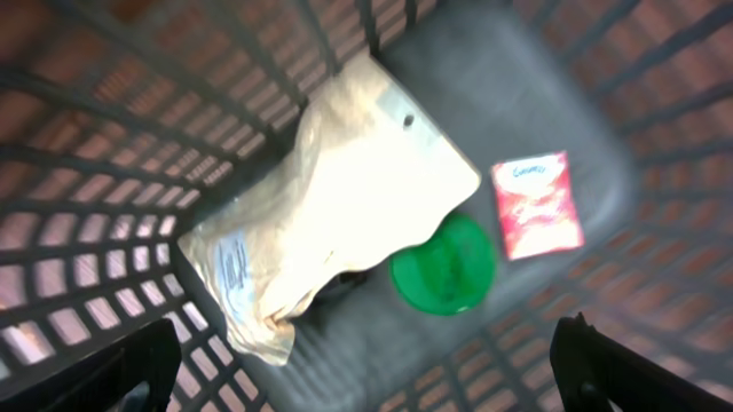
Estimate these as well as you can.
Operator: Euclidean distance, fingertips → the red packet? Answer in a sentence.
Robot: The gap between the jaw tips and the red packet is about 222 mm.
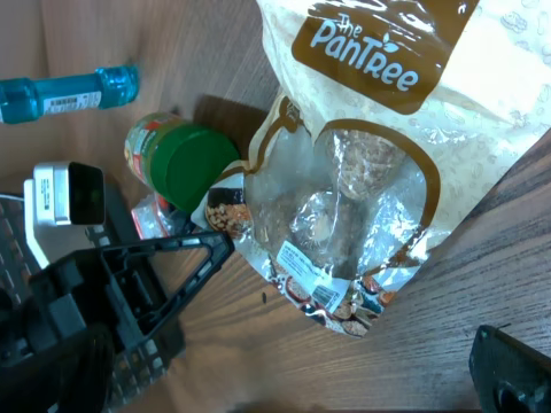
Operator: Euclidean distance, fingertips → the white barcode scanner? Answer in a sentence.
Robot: The gap between the jaw tips and the white barcode scanner is about 205 mm.
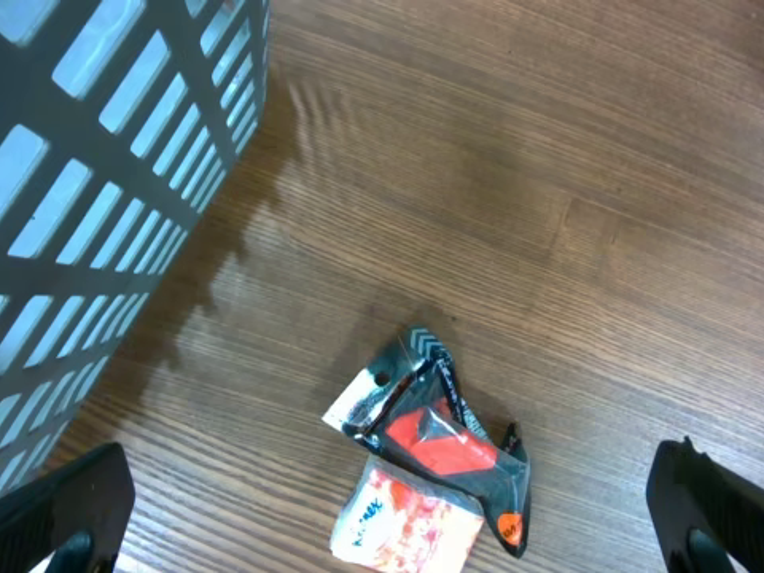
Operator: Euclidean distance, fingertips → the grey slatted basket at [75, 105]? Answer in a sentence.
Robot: The gap between the jaw tips and the grey slatted basket is about 98 mm.
